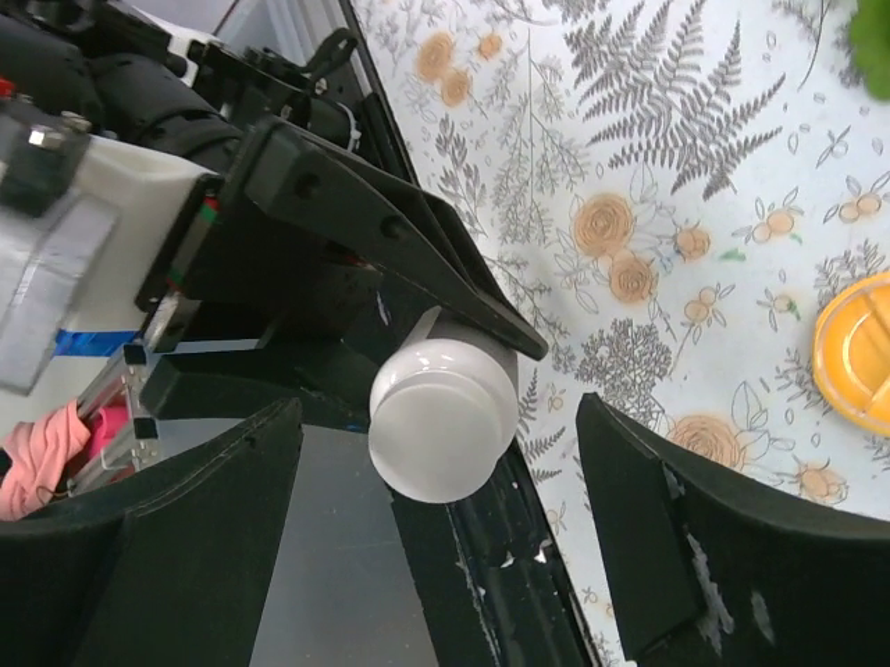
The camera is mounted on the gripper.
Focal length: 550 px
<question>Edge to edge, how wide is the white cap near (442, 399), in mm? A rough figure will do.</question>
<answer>45 mm</answer>
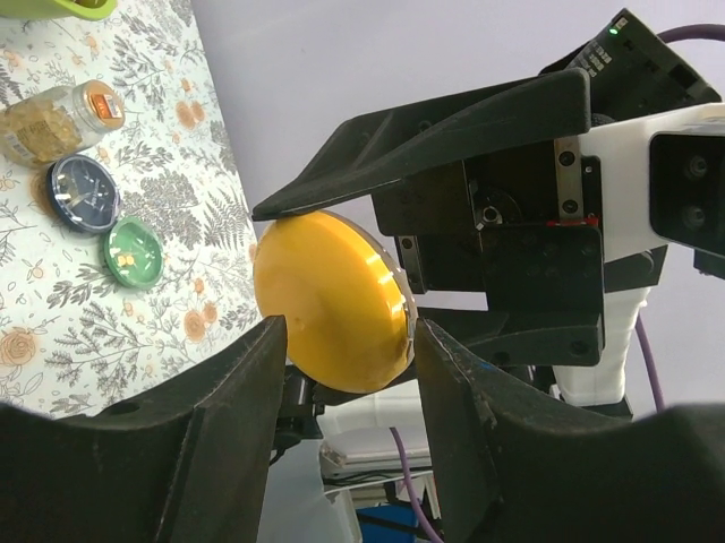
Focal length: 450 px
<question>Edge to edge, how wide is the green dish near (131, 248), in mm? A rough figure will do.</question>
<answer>69 mm</answer>
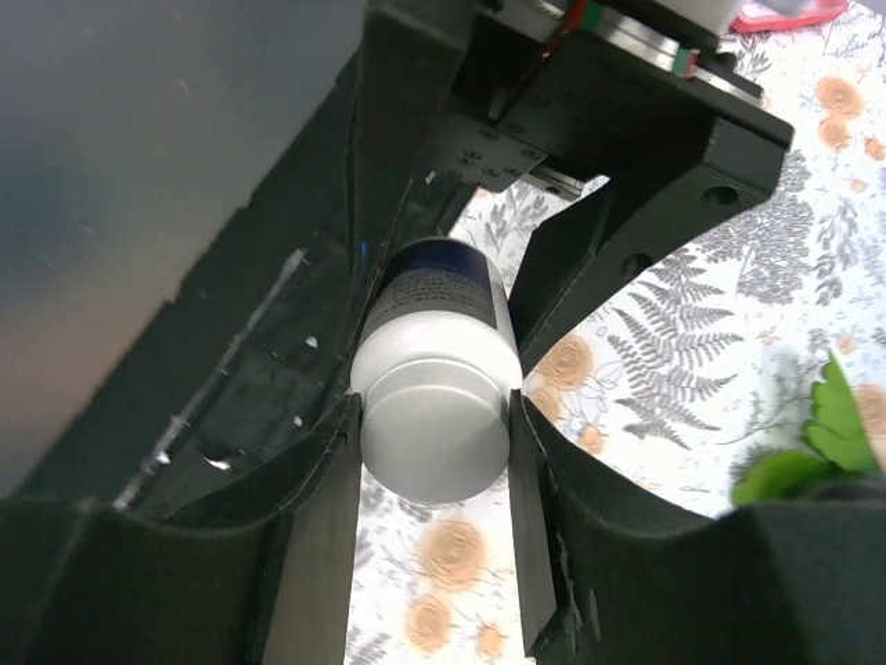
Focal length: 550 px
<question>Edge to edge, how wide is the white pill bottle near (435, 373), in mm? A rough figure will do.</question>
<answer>48 mm</answer>
